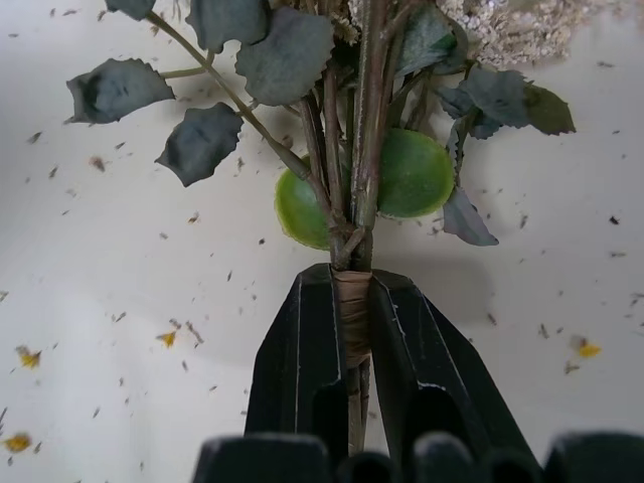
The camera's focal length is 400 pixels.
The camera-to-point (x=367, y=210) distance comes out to 10 centimeters.
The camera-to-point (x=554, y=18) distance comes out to 13 centimeters.
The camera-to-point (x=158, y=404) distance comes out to 13 centimeters.
